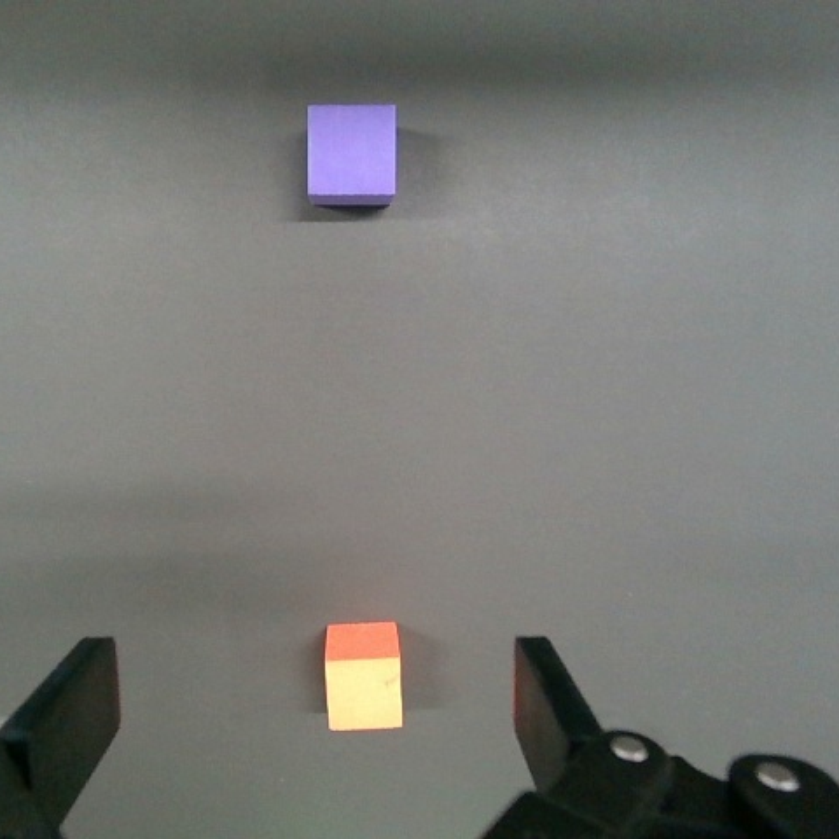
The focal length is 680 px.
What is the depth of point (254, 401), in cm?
56.1
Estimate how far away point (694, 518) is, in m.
0.58
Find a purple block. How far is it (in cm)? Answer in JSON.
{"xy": [353, 151], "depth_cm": 47.2}
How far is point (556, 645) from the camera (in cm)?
60.0
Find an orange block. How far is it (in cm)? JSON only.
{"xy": [364, 677], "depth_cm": 54.4}
